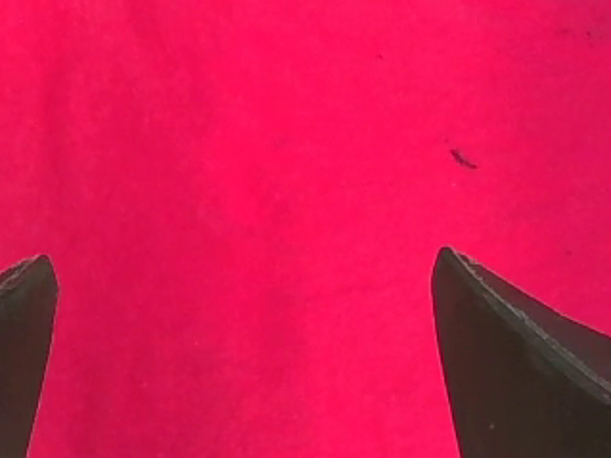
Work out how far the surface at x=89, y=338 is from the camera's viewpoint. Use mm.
346 millimeters
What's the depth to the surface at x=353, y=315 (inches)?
15.8 inches
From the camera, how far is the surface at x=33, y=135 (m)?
0.352 meters
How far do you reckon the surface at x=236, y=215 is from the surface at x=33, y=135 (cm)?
10.8 centimeters
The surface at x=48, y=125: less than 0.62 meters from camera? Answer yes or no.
yes
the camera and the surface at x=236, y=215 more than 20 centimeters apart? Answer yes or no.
yes
